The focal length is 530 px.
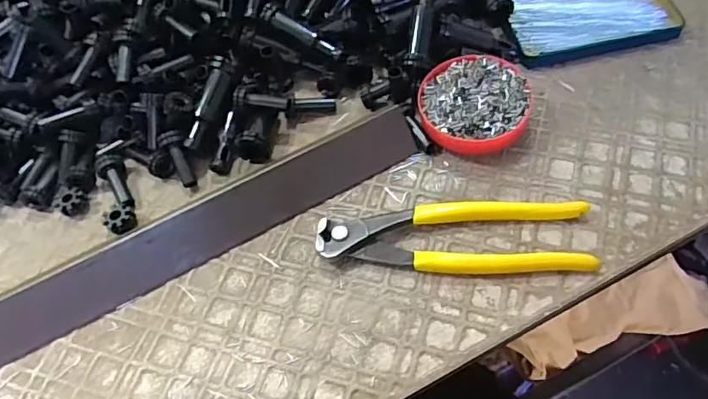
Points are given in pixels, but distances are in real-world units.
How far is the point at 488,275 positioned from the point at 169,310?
19.6 cm

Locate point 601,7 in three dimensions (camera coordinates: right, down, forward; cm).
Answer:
(20.4, -15.8, 42.2)

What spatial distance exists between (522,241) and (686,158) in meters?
0.132

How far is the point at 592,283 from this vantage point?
29.9cm

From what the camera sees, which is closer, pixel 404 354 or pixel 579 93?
pixel 404 354

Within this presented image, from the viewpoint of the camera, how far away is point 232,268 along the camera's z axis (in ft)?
1.129

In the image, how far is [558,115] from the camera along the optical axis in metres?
0.372

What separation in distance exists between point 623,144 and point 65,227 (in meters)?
0.389

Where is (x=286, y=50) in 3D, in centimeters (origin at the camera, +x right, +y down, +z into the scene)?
(-5.0, -11.2, 41.2)

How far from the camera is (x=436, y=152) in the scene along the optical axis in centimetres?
37.0

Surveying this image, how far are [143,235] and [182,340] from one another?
0.071 metres

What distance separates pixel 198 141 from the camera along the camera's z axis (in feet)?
1.263

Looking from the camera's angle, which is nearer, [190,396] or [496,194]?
[190,396]

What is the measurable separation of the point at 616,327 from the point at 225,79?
30.74 inches

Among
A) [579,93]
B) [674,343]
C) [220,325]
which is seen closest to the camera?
[220,325]

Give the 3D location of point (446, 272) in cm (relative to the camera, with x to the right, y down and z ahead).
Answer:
(5.7, 4.5, 31.8)

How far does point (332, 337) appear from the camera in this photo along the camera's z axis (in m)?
0.308

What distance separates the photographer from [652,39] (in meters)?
0.398

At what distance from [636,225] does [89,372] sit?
1.122ft

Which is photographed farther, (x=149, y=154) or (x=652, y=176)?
(x=149, y=154)

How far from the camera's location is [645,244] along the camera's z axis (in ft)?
1.018

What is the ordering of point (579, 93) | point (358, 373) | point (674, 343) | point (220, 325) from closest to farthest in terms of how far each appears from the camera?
1. point (358, 373)
2. point (220, 325)
3. point (579, 93)
4. point (674, 343)

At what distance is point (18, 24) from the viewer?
1.316 ft
